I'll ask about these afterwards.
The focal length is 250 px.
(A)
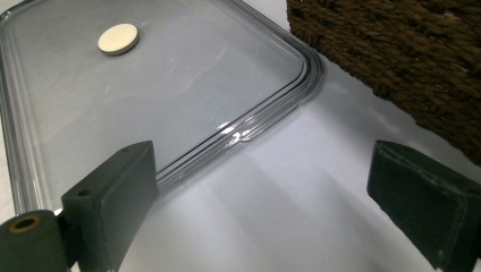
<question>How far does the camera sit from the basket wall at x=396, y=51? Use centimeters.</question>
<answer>Approximately 11.9 cm.</answer>
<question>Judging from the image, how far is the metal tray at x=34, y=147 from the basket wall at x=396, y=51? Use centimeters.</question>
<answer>Approximately 22.9 cm.</answer>
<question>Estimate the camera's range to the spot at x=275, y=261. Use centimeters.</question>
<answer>Approximately 11.0 cm.</answer>
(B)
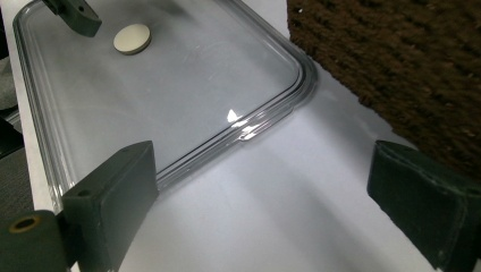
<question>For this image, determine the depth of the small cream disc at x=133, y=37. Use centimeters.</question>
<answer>Approximately 22.6 cm.</answer>
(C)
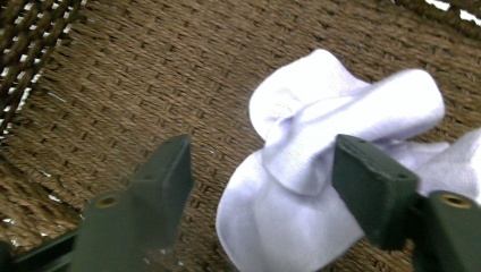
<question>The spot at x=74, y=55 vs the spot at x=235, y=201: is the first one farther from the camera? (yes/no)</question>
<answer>Yes.</answer>
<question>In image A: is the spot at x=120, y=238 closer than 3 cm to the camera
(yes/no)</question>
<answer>No.</answer>
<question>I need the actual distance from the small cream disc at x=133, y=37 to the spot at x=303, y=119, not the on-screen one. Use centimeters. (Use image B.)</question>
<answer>Approximately 17.3 cm.</answer>
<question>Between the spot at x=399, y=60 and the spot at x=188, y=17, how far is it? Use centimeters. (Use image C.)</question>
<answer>Approximately 16.1 cm.</answer>
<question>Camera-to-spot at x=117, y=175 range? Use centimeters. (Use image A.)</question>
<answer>Approximately 6.8 cm.</answer>
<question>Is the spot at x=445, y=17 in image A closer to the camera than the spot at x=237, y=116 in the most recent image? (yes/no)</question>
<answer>Yes.</answer>
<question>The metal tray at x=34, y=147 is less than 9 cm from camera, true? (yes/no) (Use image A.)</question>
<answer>No.</answer>
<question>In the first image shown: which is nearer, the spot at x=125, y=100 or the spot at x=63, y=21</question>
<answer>The spot at x=125, y=100.</answer>
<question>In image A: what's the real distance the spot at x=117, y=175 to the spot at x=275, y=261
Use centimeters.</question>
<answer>Approximately 7.9 cm.</answer>
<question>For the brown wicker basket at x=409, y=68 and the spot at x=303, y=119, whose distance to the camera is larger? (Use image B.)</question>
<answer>The spot at x=303, y=119.</answer>
